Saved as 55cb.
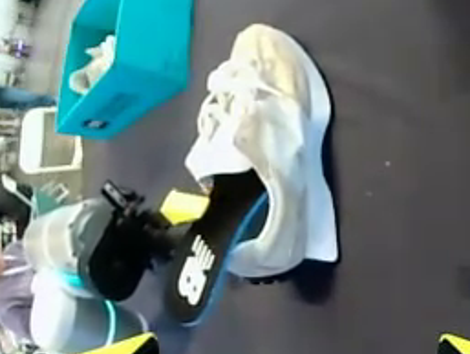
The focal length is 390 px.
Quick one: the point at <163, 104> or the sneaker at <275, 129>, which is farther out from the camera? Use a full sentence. Ranking the sneaker at <275, 129> and the point at <163, 104> by depth, the farther comes out as the point at <163, 104>.
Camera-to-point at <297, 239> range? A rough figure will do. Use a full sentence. The camera sees the point at <297, 239> at a depth of 354 millimetres.
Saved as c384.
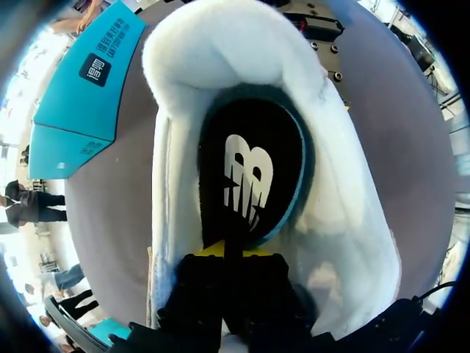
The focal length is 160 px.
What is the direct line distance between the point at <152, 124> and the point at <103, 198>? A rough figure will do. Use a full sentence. A string stretched from the point at <152, 124> to the point at <103, 198> would measure 144 millimetres.
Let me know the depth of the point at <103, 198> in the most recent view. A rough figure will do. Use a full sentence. Along the camera's viewing axis, the point at <103, 198> in the most recent view is 177 millimetres out.
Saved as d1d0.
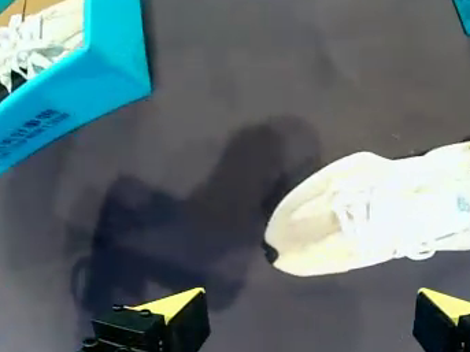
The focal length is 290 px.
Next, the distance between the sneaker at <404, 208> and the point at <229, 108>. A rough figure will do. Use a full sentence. Taking depth into account, the sneaker at <404, 208> and the point at <229, 108> are 199 millimetres apart.
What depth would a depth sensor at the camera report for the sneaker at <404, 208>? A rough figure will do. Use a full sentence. In camera coordinates, the sneaker at <404, 208> has a depth of 209 millimetres.
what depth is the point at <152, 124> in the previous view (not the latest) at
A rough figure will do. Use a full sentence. In camera coordinates, the point at <152, 124> in the previous view (not the latest) has a depth of 157 millimetres.
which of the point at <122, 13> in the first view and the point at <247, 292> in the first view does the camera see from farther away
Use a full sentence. Of the point at <122, 13> in the first view and the point at <247, 292> in the first view, the more distant from the viewpoint is the point at <122, 13> in the first view.
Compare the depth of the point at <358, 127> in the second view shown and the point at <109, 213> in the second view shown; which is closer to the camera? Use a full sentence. The point at <358, 127> in the second view shown and the point at <109, 213> in the second view shown differ in depth, and the closer of them is the point at <358, 127> in the second view shown.
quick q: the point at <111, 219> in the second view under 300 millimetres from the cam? yes
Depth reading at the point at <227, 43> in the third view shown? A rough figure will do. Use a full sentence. Relative to the camera, the point at <227, 43> in the third view shown sits at a depth of 298 millimetres.
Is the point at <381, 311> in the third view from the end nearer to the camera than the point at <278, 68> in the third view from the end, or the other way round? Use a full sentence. Looking at the point at <278, 68> in the third view from the end and the point at <381, 311> in the third view from the end, the camera sits closer to the point at <381, 311> in the third view from the end.
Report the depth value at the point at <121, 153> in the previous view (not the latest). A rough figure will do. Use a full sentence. From the look of it, the point at <121, 153> in the previous view (not the latest) is 168 millimetres from the camera.
